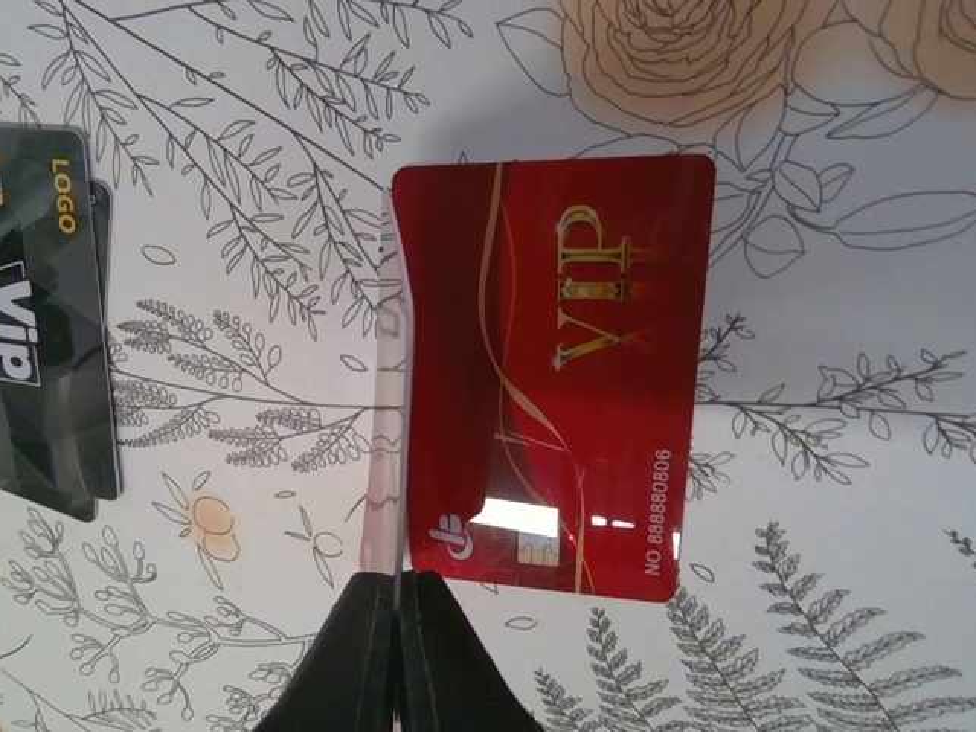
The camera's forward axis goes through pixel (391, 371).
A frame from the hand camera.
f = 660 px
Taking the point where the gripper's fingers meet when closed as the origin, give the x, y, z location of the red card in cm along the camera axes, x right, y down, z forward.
(2.6, -5.6, 1.9)
